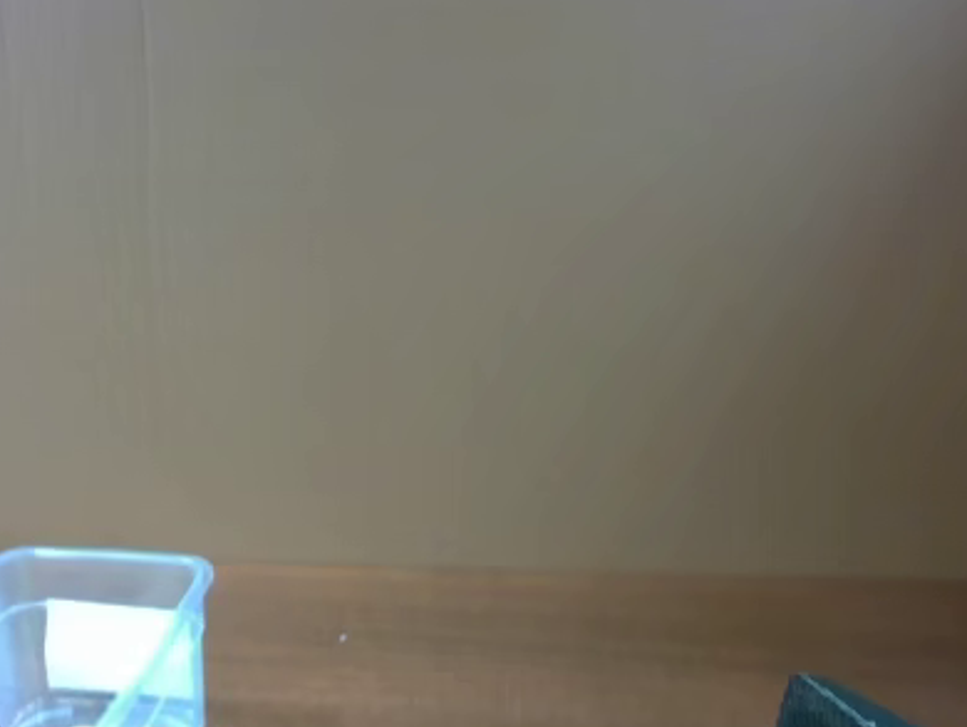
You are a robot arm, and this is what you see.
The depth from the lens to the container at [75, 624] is 46.8cm.
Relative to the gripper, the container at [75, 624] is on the left.
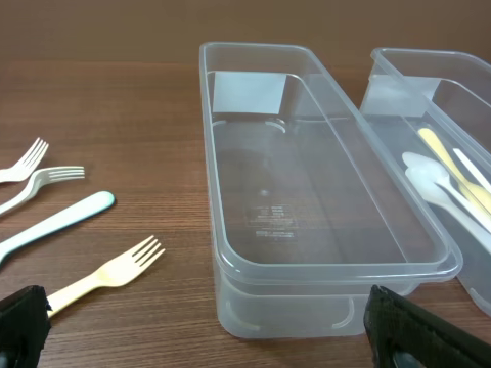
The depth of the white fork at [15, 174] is 33.8cm.
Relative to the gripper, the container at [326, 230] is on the right.
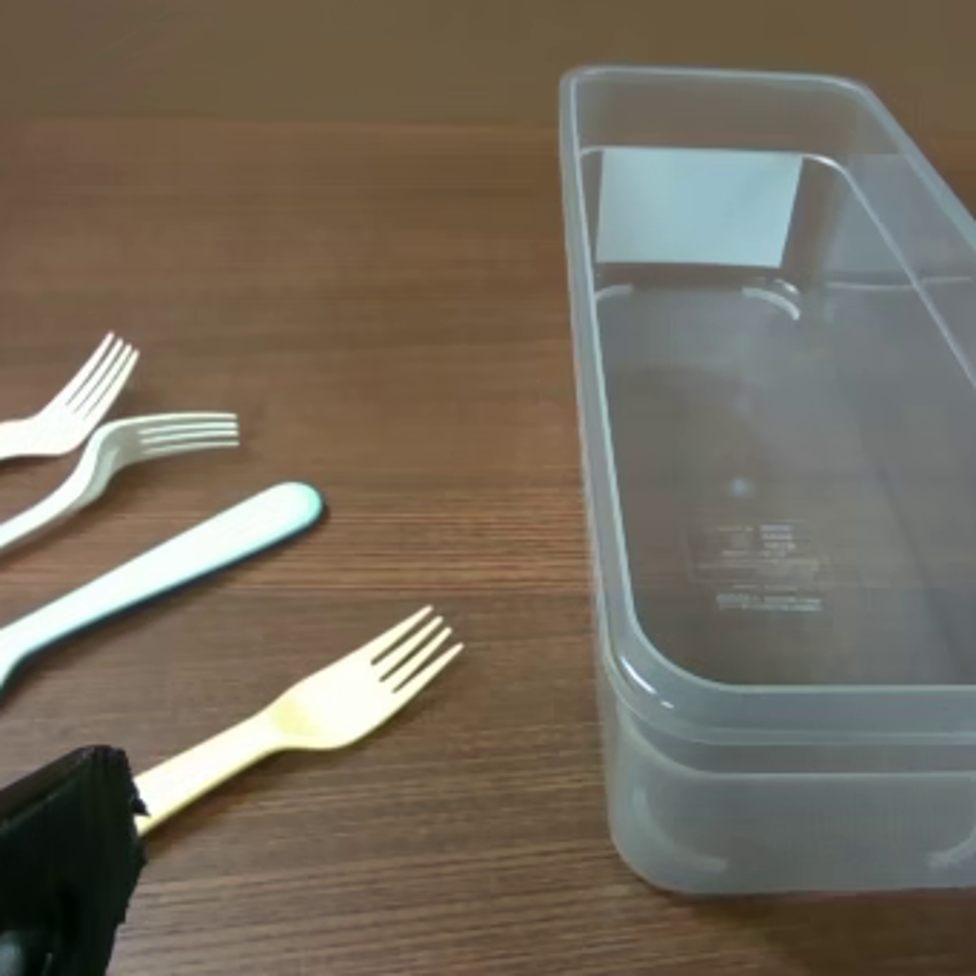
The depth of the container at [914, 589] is 31.3cm.
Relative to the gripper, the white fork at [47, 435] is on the left.
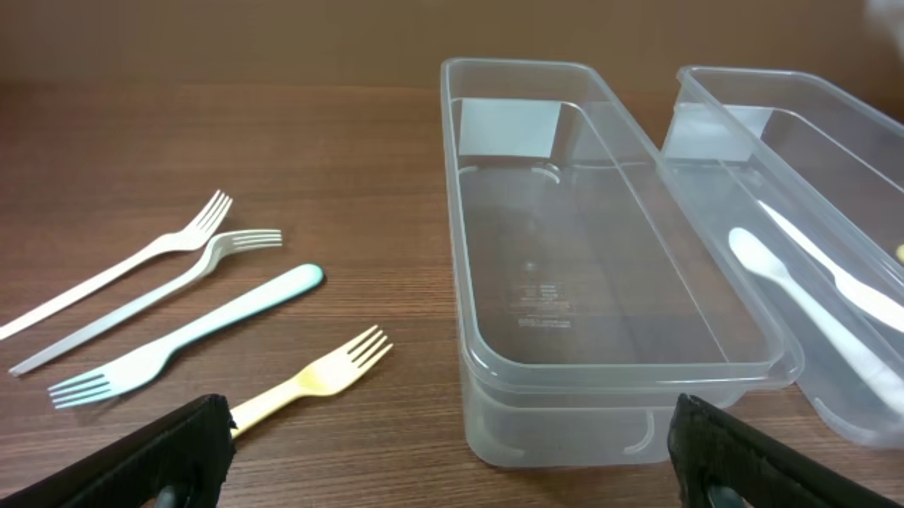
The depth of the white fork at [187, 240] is 33.8cm.
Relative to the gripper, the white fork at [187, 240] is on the left.
